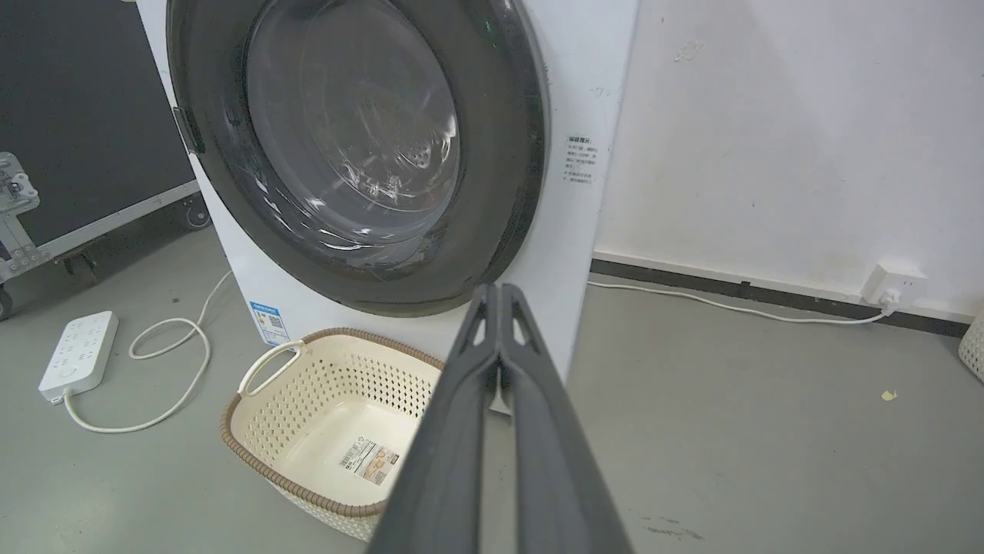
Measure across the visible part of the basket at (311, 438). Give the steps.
Actual size ≈ 26.6 cm
Edges: (286, 498), (359, 331)
Size in pixels = √((359 - 286)² + (498 - 331)²) = 182 px
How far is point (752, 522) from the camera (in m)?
0.533
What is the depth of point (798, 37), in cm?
67.6
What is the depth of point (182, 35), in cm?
42.6
